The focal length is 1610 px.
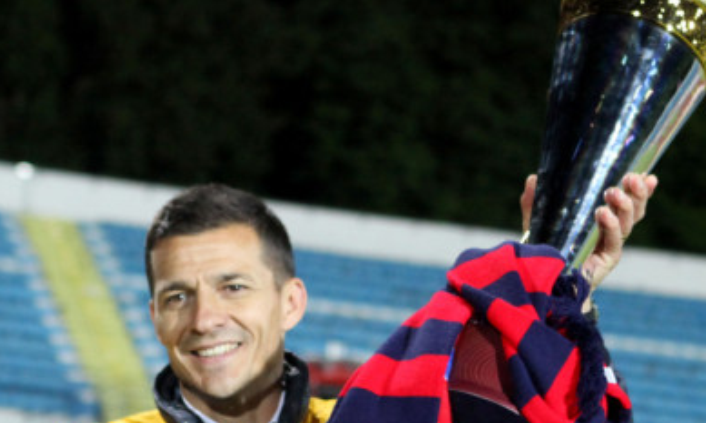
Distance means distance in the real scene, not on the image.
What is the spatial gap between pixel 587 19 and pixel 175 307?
2.49ft

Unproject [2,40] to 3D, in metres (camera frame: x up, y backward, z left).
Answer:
(3.65, -34.76, 7.50)

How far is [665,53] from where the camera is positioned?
7.17 feet

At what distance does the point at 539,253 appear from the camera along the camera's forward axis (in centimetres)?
202

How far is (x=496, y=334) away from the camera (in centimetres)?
197

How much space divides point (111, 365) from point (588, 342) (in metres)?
18.8

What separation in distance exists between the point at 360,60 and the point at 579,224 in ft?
115

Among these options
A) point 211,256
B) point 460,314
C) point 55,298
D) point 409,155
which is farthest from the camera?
point 409,155

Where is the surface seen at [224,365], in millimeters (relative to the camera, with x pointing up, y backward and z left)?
(-236, -2462, 197)

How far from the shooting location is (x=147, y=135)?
35659mm

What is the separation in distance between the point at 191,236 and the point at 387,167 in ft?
109

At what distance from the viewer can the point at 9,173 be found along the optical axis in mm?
24376

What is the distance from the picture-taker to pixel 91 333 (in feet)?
69.5

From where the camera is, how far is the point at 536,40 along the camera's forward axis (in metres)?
38.2

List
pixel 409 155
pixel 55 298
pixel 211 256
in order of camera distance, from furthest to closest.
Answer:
pixel 409 155, pixel 55 298, pixel 211 256

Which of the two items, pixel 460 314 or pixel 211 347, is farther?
pixel 211 347

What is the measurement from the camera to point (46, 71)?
35408 millimetres

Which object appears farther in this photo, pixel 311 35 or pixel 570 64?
pixel 311 35

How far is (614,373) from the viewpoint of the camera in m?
2.16

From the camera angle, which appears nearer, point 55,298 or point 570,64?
point 570,64

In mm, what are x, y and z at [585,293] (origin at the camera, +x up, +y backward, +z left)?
(-105, -2053, -298)

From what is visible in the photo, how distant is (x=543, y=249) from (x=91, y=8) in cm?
3478

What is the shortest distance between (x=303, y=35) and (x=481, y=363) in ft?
118
